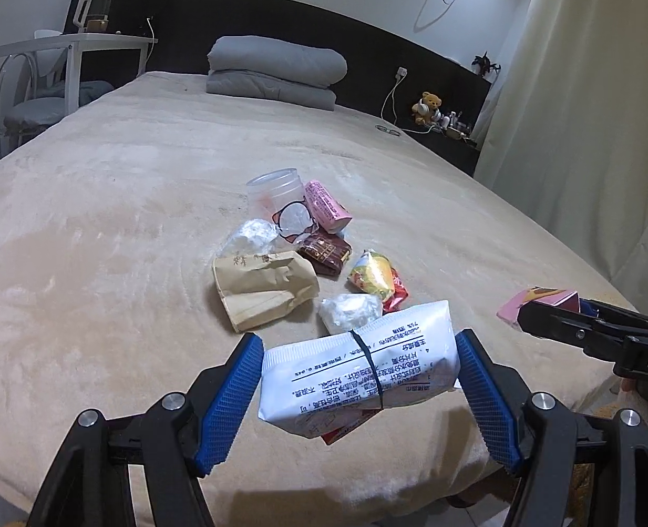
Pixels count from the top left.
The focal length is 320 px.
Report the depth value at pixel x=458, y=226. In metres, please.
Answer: about 0.619 metres
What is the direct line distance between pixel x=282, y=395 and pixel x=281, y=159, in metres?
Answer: about 0.574 metres
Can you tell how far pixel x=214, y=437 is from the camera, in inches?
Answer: about 2.9 inches
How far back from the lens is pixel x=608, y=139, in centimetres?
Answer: about 101.2 centimetres
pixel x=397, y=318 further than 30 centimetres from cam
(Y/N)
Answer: N
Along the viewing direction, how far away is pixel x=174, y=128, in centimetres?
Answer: about 65.0 centimetres
